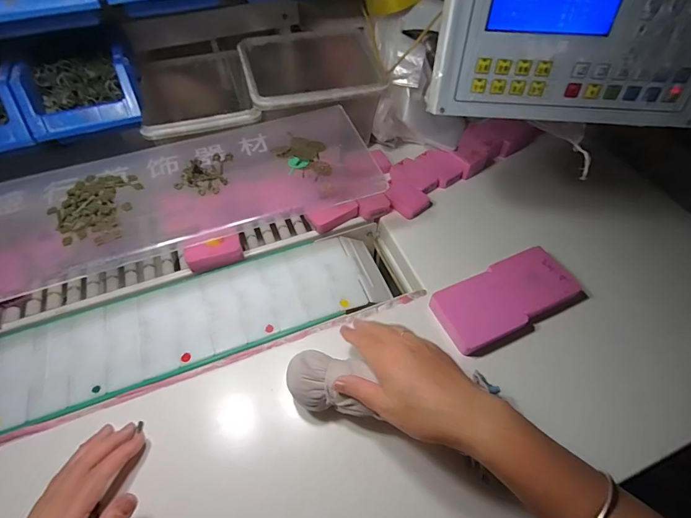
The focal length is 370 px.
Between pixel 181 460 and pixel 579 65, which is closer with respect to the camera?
pixel 579 65

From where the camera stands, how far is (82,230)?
0.40 m

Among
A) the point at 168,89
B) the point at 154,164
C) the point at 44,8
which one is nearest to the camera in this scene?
the point at 44,8

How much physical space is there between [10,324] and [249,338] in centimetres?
30.1

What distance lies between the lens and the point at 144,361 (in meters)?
0.42

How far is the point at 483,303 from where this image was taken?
449 mm

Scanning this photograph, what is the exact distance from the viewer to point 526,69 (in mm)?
341

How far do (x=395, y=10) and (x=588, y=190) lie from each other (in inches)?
16.36

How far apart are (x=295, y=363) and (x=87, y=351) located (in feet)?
0.82

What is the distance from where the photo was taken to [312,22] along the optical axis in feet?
2.04

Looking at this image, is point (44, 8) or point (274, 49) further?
point (274, 49)

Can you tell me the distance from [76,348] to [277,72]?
531 mm

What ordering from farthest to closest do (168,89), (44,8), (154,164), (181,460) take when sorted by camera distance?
1. (181,460)
2. (168,89)
3. (154,164)
4. (44,8)

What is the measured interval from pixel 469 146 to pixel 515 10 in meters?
0.30

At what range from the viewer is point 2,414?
1.274 feet

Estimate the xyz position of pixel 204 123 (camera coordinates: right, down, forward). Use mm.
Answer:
(-190, -183, 505)

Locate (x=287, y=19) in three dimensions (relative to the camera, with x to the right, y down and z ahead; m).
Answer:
(-0.095, -0.389, 0.608)

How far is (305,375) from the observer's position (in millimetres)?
364

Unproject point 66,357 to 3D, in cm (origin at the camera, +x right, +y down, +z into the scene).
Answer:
(-31.6, 11.2, 42.4)

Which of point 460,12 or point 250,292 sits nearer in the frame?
point 460,12

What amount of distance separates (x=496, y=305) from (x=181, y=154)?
43.7 cm

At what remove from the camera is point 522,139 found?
2.129 feet

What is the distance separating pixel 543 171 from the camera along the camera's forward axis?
0.63 metres
